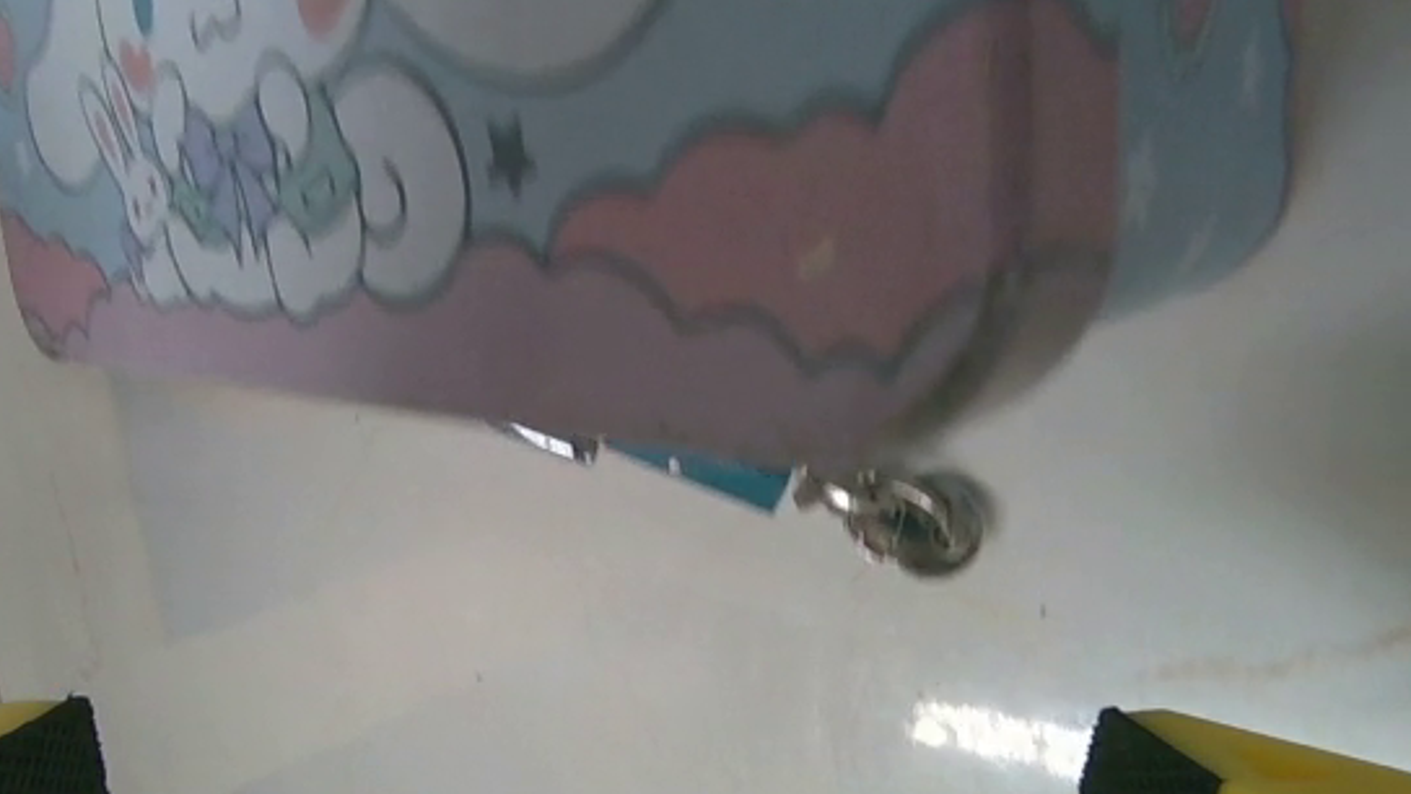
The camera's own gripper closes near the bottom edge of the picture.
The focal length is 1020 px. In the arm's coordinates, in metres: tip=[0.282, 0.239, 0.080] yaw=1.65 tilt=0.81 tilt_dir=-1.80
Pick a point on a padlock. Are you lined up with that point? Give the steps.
Padlock: at (935, 525)
Where the gripper would land if it went straight down: (943, 553)
Gap right in the image ≈ -0.002 m
Gap up in the image ≈ 0.003 m
Image right, in the arm's axes = (cos(yaw), sin(yaw)) = (cos(1.65), sin(1.65)) = (-0.079, 0.997)
Image up, in the arm's axes = (-sin(yaw), cos(yaw)) = (-0.997, -0.079)
Move = gap right × image right + gap up × image up = -0.002 × (-0.079, 0.997) + 0.003 × (-0.997, -0.079) = (-0.003, -0.002) m
Target = tip + move = (0.282, 0.239) + (-0.003, -0.002) = (0.279, 0.237) m
Length of the move = √((-0.003)² + (-0.002)²) = 0.004 m
Lined up (within 0.02 m)? 0.004 < 0.02, so yes
